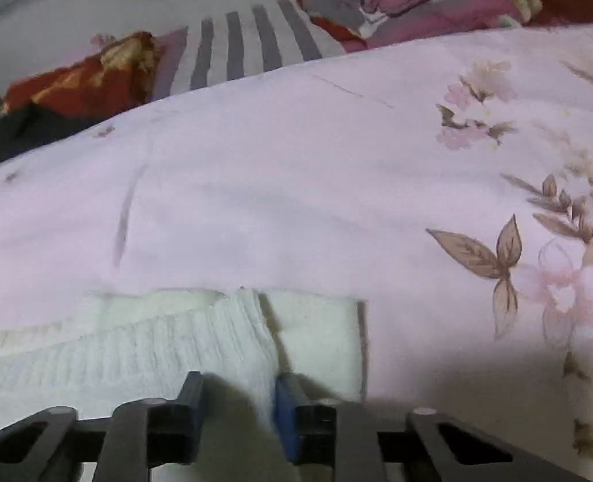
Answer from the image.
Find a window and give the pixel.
Can't see any window.
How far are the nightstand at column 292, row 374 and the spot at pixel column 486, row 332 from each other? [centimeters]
Not in frame.
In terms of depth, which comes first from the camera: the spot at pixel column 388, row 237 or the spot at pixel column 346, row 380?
The spot at pixel column 346, row 380.
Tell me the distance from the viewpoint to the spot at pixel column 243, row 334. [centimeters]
About 14.8 cm.
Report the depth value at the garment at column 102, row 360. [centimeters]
About 15.1 cm.
